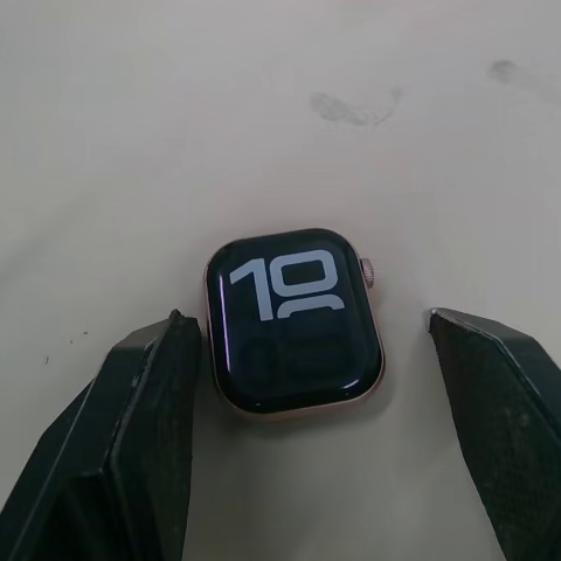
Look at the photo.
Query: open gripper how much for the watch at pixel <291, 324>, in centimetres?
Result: 3.3 cm
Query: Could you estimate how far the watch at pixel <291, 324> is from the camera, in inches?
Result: 3.6 in
